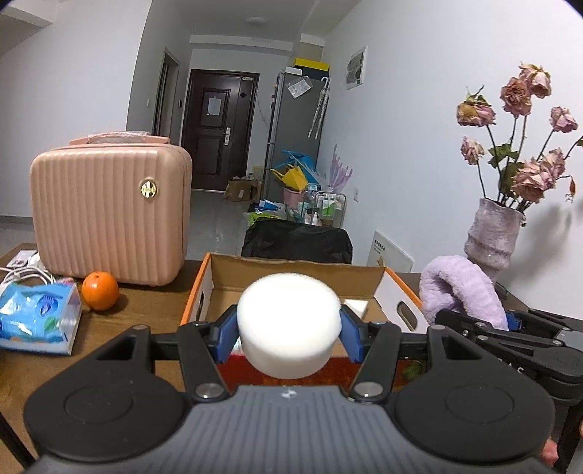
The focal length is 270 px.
If the robot grabbed at the view's centre and missed the pink suitcase at (112, 199), on which side of the pink suitcase at (112, 199) did that attempt land, left or right? Answer: right
To drag the pink suitcase at (112, 199) toward the centre of the photo, which way should it be pulled, right or left? Answer: right
